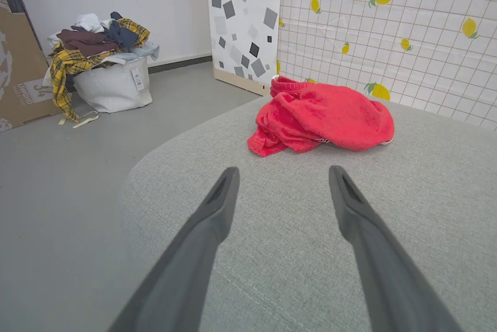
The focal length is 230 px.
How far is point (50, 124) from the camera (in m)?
0.999
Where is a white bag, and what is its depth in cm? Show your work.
Pixel: (112, 87)
Edge pixels: (109, 66), (118, 111)
Size in the image = sqrt((118 - 109)^2 + (111 - 66)^2) = 46 px
True size ≈ 20.6 cm
Depth = focal length * true size / size in the image = 230 * 20.6 / 46 = 103.0 cm
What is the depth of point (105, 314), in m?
0.463
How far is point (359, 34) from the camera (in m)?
0.866
